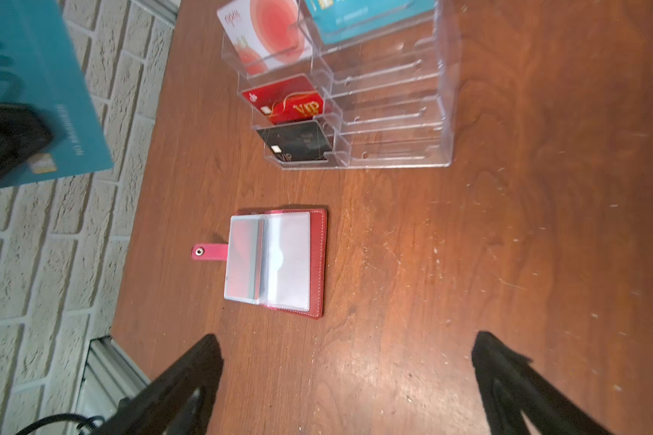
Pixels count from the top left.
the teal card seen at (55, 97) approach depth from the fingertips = 7 centimeters
